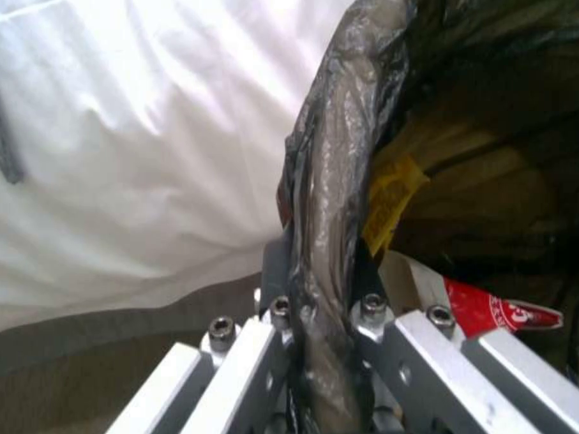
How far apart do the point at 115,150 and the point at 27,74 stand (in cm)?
7.5

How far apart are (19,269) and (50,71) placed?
0.16m

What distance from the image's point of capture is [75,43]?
0.24 meters

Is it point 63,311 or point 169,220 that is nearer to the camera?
point 169,220

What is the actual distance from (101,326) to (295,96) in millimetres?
517

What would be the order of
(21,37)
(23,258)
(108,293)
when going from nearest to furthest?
1. (21,37)
2. (23,258)
3. (108,293)

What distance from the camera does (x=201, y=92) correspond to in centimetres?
26.0

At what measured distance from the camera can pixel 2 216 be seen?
0.28 meters

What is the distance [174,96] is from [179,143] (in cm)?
3.1

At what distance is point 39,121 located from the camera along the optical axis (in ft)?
0.83

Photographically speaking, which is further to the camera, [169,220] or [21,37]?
[169,220]

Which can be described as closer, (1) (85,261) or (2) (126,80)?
(2) (126,80)

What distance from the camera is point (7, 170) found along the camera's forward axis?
25.7 cm

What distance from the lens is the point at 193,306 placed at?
541 mm

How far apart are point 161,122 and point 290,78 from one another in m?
0.11

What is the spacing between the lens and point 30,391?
0.56 meters

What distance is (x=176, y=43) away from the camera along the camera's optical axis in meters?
0.25

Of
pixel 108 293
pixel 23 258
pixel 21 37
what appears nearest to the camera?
pixel 21 37

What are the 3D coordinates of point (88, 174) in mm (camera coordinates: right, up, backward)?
(-181, 29, -275)

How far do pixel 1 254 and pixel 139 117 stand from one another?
0.18 m

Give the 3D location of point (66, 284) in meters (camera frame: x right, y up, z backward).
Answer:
(-0.239, -0.054, -0.327)

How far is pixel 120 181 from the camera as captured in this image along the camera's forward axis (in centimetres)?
28.2

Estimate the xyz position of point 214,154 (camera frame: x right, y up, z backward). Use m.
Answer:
(-0.068, 0.043, -0.282)
